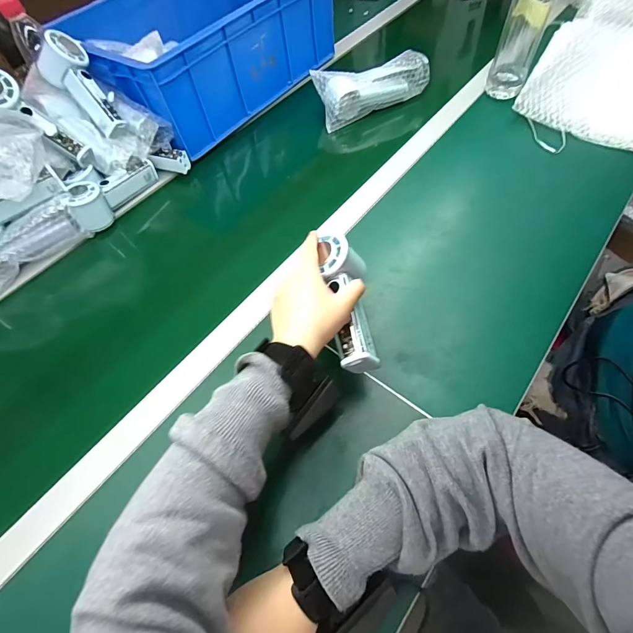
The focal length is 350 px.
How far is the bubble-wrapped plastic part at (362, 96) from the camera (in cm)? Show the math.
Opposite edges: (321, 100), (429, 68)
Actual size ≈ 21.6 cm
Apparent size = sqrt((429 - 321)^2 + (100 - 68)^2) = 113 px
Distance = focal length * actual size / apparent size = 350 * 21.6 / 113 = 66.9 cm
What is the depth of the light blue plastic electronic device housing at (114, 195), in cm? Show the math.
Opposite edges: (67, 211), (159, 179)
Actual size ≈ 15.9 cm
Apparent size = sqrt((159 - 67)^2 + (211 - 179)^2) = 97 px
Distance = focal length * actual size / apparent size = 350 * 15.9 / 97 = 57.4 cm
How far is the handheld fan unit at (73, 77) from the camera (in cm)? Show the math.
Opposite edges: (43, 34), (115, 131)
Actual size ≈ 18.9 cm
Apparent size = sqrt((115 - 43)^2 + (131 - 34)^2) = 121 px
Distance = focal length * actual size / apparent size = 350 * 18.9 / 121 = 54.7 cm
